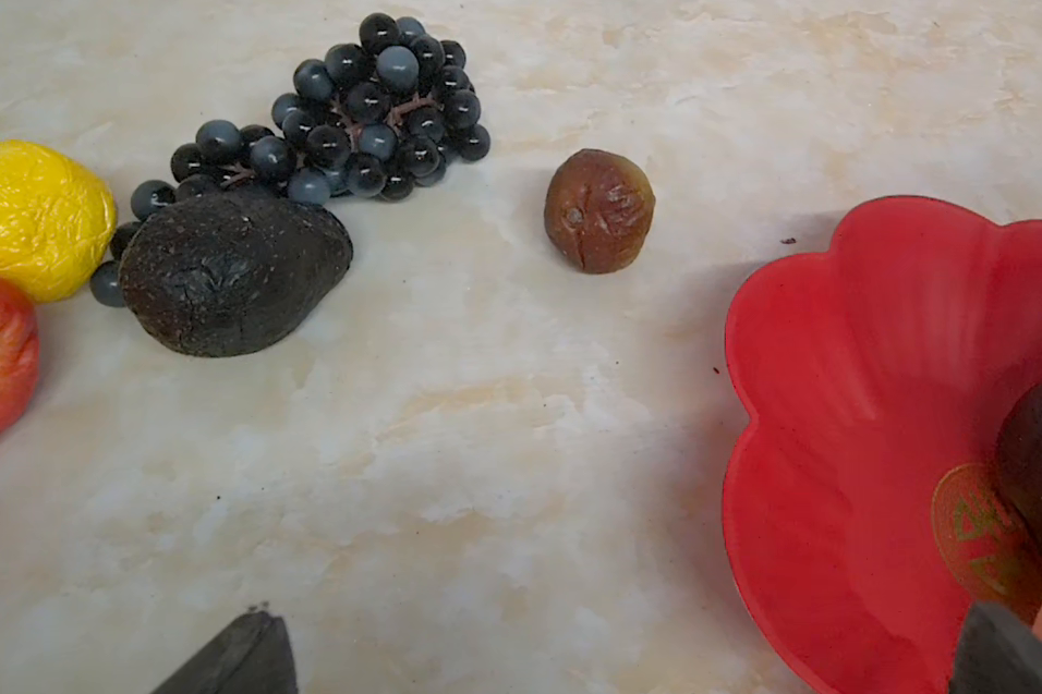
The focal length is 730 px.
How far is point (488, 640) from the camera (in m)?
0.238
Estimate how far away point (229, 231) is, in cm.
26.3
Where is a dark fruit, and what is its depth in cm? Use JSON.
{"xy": [597, 202], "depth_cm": 31.6}
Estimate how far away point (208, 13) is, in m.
0.429
